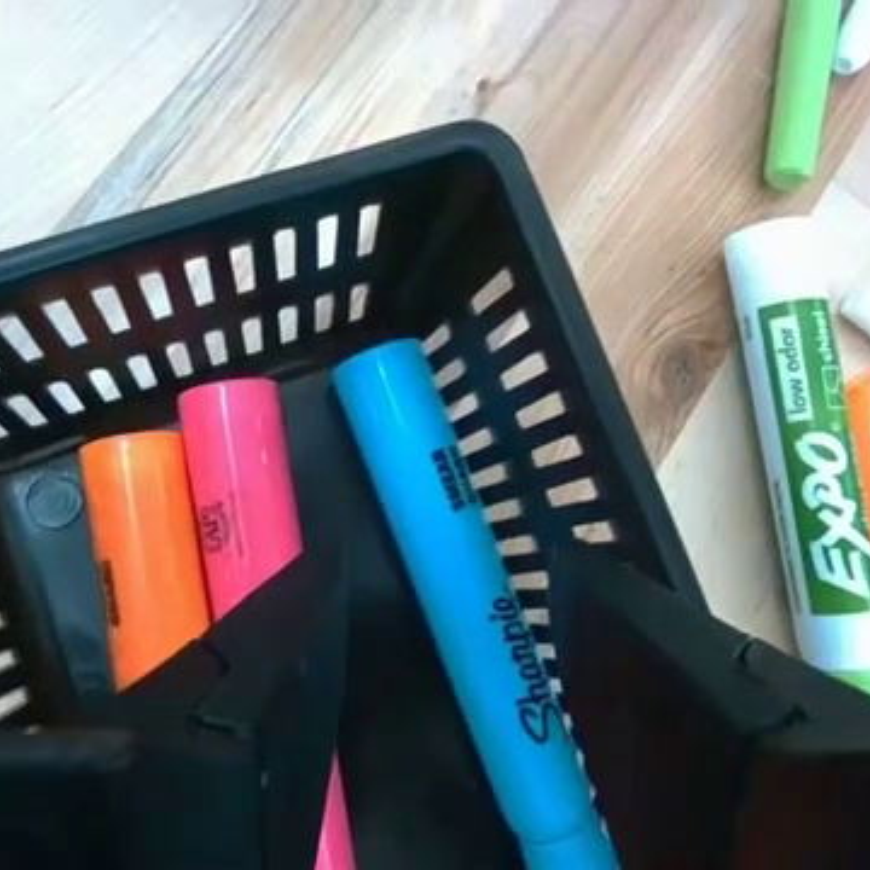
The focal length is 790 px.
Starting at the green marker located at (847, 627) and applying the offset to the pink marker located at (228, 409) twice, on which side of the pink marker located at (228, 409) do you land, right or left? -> Left
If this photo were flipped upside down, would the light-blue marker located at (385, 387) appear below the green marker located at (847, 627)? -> Yes
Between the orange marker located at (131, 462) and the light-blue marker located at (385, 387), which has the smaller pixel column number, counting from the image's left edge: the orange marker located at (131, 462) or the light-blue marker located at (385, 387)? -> The orange marker
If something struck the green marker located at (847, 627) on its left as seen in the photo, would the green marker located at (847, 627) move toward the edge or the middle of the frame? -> The edge
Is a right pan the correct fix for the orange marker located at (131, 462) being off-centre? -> No
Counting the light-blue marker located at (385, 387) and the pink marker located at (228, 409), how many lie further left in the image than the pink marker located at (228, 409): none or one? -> None
